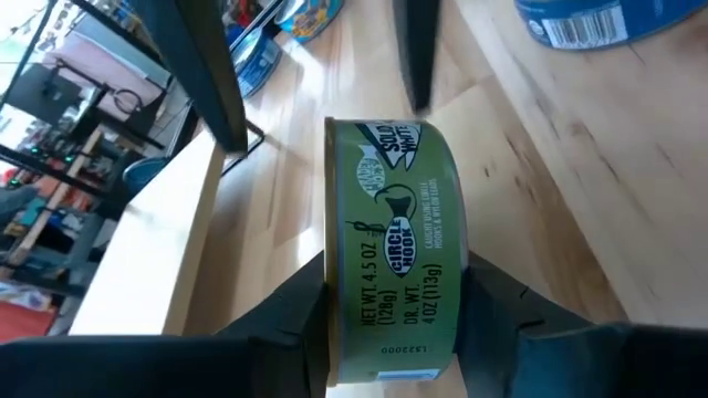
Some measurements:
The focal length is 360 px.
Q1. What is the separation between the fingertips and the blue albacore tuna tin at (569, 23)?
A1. The blue albacore tuna tin at (569, 23) is 12.1 cm away.

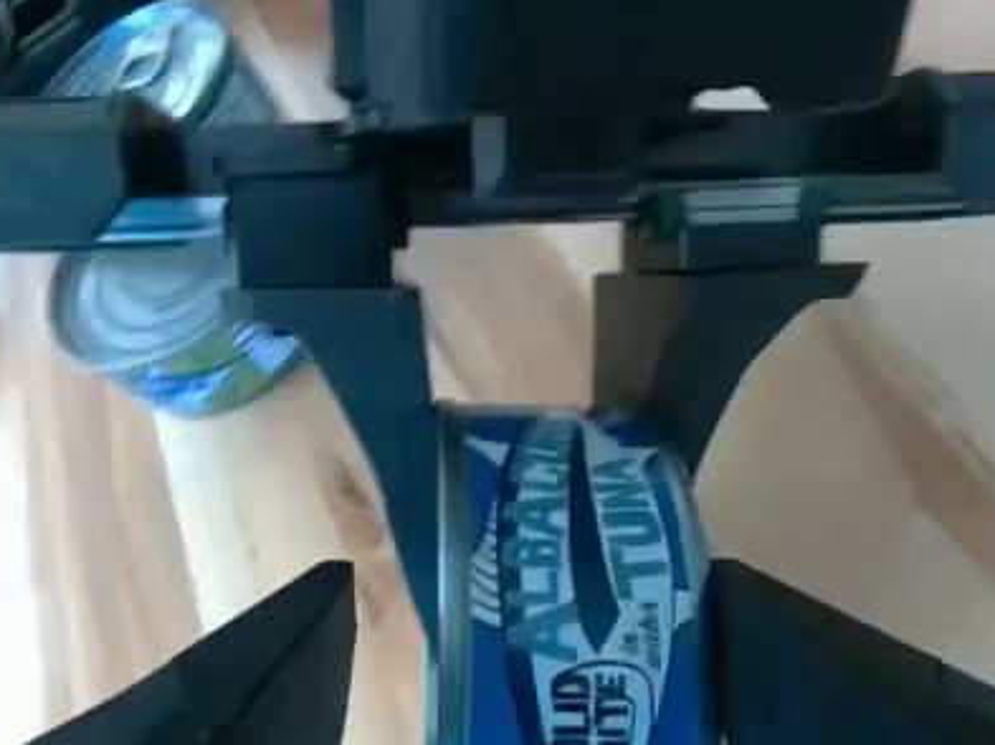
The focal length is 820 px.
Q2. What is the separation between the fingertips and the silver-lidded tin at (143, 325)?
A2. The silver-lidded tin at (143, 325) is 16.7 cm away.

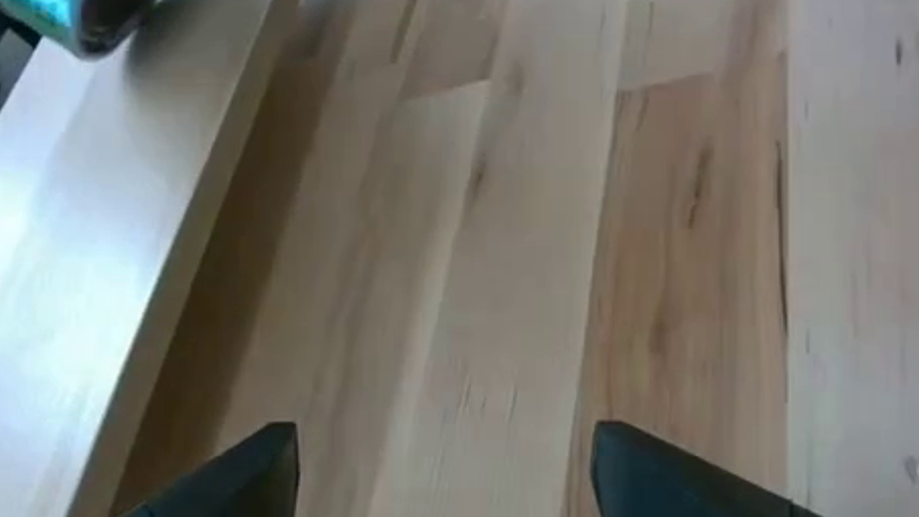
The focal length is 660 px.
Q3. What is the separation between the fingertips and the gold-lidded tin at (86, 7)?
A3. The gold-lidded tin at (86, 7) is 21.7 cm away.

